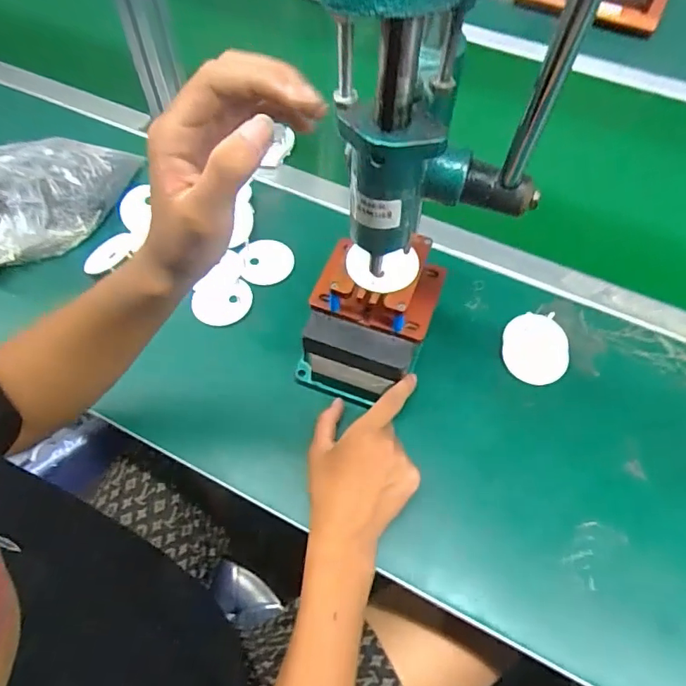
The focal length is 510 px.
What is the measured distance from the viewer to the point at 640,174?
2.278ft

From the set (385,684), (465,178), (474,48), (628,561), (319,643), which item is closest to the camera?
(465,178)

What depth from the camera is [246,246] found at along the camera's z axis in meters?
0.588

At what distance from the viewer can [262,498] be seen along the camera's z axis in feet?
1.474

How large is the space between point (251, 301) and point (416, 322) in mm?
197

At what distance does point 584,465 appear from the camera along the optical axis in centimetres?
47.5

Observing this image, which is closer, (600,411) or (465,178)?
(465,178)

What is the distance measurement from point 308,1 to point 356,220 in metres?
0.751

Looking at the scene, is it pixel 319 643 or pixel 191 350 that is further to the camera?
pixel 191 350

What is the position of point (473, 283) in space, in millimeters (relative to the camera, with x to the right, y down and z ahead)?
(147, -67, 575)

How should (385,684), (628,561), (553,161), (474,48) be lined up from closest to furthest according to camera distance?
(628,561), (385,684), (553,161), (474,48)

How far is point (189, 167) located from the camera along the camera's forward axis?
265mm

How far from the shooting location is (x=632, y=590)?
0.426 m

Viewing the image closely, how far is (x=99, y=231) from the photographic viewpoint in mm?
597

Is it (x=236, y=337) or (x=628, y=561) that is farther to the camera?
(x=236, y=337)

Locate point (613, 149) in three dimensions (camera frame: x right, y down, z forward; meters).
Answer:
(0.368, -0.264, 0.696)

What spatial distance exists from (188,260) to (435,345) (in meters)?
0.322

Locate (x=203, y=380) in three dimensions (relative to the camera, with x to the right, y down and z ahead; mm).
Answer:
(-141, 38, 514)

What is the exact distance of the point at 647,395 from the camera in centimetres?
50.7

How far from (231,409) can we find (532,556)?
306 mm

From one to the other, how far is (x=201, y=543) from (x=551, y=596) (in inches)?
15.82

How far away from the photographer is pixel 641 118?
72.8 cm

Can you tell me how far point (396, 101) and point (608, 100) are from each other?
0.611 m
